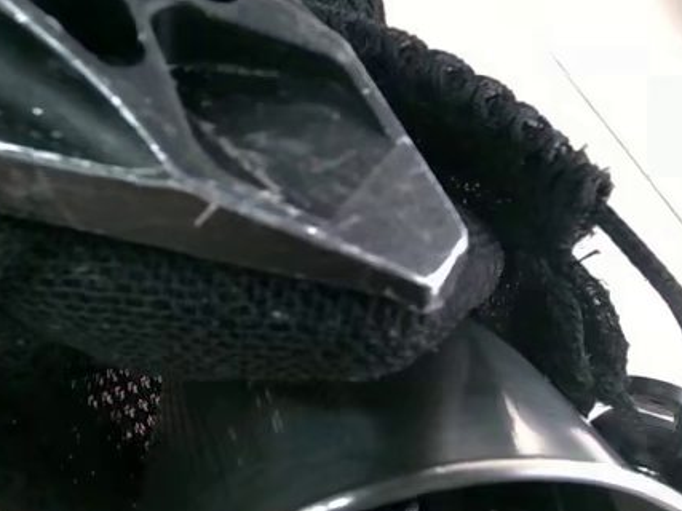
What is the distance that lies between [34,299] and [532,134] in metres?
0.047

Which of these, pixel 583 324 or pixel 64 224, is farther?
pixel 583 324

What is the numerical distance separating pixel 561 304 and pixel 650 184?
18.1 centimetres

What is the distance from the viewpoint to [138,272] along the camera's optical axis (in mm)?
49

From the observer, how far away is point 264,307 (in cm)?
5.0

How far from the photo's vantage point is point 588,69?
0.256m

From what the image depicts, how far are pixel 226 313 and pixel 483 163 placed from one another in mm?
32

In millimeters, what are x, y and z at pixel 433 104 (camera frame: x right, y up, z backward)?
(9, 15, -62)

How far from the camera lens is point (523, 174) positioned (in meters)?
0.064

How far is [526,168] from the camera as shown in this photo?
0.208 feet

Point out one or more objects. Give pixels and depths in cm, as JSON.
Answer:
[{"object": "black drawstring pouch", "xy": [21, 304], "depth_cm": 5.1}, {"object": "metal cup", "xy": [356, 510], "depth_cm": 4.8}]

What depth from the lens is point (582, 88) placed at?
24.9 centimetres

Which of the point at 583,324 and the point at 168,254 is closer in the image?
the point at 168,254

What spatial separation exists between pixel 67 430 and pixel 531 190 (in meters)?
0.058

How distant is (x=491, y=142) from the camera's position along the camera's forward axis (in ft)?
0.205

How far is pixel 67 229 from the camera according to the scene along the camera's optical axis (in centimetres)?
4.8

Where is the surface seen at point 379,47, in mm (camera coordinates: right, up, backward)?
(4, 20, -61)
